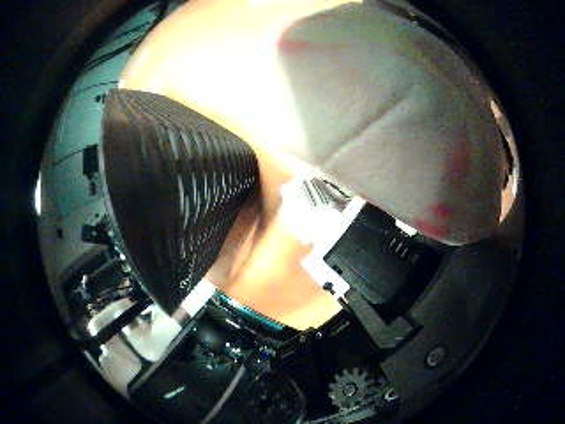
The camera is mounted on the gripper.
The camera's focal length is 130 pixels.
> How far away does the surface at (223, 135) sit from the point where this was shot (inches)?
4.2 in.
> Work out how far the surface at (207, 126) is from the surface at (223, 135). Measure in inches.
0.7 in.
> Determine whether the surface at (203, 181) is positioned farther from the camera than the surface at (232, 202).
No.
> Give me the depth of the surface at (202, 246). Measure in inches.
4.5 in.
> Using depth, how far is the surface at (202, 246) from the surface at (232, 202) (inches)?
2.1 in.
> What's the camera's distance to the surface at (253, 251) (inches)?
7.9 in.
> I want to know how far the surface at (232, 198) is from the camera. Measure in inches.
4.7 in.
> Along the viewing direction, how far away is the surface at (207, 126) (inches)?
3.9 in.
